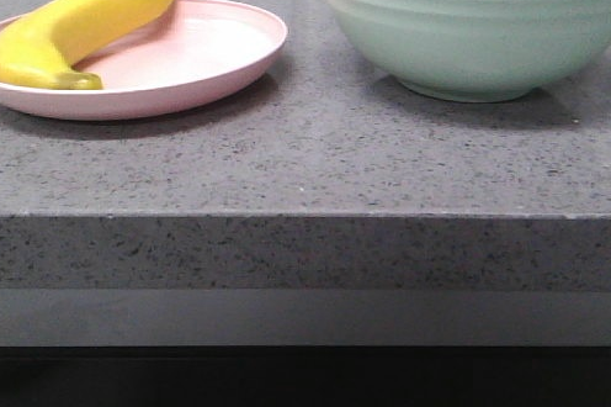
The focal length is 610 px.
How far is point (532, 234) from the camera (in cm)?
25.4
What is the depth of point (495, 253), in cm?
25.7
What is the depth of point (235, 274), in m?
0.262
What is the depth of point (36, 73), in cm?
30.9
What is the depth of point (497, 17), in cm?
28.3
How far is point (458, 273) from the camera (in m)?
0.262
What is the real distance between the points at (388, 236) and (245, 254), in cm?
6.1
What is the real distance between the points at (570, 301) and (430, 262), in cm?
8.6
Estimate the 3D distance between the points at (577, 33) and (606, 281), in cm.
11.7
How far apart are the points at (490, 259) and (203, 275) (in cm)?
12.4
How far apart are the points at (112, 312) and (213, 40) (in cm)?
22.3
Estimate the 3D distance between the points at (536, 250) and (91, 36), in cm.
29.4
